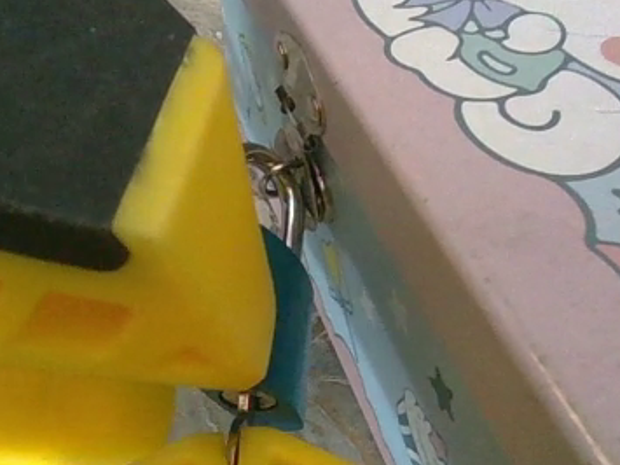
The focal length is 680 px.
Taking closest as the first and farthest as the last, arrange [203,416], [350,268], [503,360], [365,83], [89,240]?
[89,240]
[503,360]
[365,83]
[350,268]
[203,416]

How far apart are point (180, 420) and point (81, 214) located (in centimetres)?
9.6

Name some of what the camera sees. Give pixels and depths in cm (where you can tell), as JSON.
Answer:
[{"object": "box lid", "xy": [503, 140], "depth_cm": 8.9}, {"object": "padlock", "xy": [289, 306]}, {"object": "key", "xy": [233, 446], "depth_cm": 8.6}]

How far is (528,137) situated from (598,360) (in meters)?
0.03

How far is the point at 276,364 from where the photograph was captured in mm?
97

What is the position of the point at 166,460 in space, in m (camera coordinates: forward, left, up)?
(0.082, 0.017, -0.028)

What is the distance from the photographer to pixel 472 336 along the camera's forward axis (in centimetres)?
8.2

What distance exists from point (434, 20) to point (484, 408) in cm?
5.7

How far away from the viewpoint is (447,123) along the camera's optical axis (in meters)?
0.09

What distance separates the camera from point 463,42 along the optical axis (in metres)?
0.10

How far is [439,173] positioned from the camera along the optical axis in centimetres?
8.7

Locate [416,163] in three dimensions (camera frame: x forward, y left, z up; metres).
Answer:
(0.089, -0.013, 0.009)

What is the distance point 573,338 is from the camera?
0.07 m

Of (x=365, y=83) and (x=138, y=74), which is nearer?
(x=138, y=74)

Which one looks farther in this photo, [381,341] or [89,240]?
[381,341]

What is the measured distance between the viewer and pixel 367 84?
3.85 inches

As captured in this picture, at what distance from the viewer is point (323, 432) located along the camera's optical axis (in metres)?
0.14

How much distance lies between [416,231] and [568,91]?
0.03m
